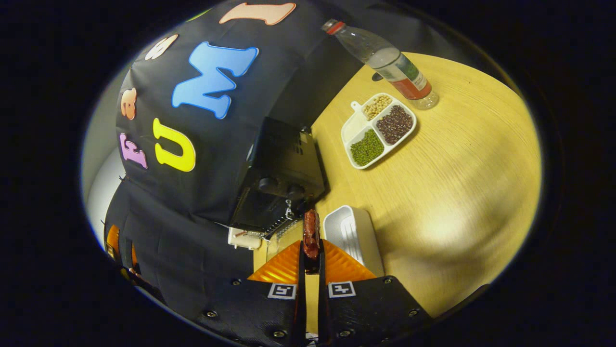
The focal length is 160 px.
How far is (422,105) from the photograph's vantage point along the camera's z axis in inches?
6.61

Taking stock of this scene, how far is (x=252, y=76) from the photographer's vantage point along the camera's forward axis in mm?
397

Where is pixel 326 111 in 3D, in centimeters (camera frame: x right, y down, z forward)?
(6.1, -25.8, 48.9)

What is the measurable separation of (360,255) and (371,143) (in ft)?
0.689

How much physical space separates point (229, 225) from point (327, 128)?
48.5 cm

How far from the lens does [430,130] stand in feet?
0.542

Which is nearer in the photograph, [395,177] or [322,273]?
[322,273]

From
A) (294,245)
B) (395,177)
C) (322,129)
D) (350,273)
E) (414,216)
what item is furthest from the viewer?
(322,129)

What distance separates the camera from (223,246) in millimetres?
901

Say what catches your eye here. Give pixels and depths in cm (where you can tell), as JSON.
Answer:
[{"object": "wooden table", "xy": [447, 192]}, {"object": "clear plastic bottle", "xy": [385, 60]}, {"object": "white divided dish", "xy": [378, 129], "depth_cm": 25.0}, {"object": "white empty tray", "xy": [353, 238]}]

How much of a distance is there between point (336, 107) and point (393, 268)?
485 mm

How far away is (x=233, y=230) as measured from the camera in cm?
61.8

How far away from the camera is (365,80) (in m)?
0.336

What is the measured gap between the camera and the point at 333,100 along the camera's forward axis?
1.531 ft

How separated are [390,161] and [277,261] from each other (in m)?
0.226

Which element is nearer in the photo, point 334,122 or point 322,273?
point 322,273

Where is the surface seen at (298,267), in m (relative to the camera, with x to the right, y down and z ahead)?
(-0.007, 0.070, 0.088)

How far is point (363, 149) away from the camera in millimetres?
278
